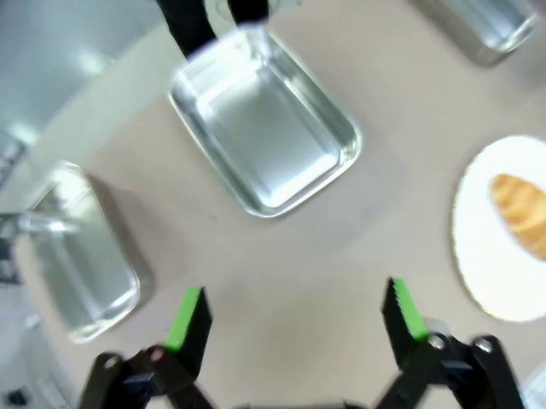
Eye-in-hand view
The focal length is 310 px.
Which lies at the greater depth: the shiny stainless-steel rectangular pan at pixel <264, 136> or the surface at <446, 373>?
The shiny stainless-steel rectangular pan at pixel <264, 136>.
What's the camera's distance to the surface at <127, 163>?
35.0cm.
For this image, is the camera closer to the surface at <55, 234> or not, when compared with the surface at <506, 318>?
No.
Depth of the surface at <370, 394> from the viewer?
29.1cm.
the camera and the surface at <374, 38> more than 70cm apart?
No.
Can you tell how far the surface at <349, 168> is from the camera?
32.0cm.
